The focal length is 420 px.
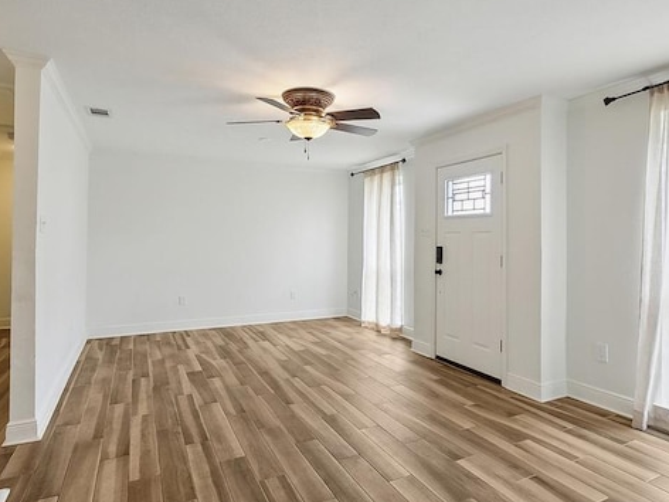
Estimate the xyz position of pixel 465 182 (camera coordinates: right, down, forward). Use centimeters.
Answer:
(135, -71, 422)

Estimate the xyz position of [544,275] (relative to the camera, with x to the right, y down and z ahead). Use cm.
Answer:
(174, 20, 338)

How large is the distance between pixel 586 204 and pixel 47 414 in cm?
433

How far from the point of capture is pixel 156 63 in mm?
2814

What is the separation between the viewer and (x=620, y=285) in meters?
3.08

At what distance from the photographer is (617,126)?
3.06 metres

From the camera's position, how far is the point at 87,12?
2.21 meters

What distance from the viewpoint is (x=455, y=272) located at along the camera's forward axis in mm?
4335

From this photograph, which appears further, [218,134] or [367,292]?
[367,292]

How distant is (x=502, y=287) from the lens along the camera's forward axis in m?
3.75

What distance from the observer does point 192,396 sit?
141 inches

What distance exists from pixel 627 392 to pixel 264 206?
5.09 m

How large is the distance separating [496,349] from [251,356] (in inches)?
101

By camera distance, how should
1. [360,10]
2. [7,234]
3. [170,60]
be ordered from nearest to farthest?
[360,10] → [170,60] → [7,234]

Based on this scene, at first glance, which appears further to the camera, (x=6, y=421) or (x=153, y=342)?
(x=153, y=342)

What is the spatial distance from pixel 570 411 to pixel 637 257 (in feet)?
4.14

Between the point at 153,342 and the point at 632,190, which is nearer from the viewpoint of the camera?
the point at 632,190

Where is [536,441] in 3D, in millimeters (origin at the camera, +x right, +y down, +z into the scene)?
(1298, 1219, 2673)

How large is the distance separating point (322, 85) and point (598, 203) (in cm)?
235

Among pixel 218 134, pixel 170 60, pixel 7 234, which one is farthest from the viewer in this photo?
pixel 7 234

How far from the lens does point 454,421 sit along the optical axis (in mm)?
3000

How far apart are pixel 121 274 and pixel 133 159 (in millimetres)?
1544

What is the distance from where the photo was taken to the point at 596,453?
2.51 m
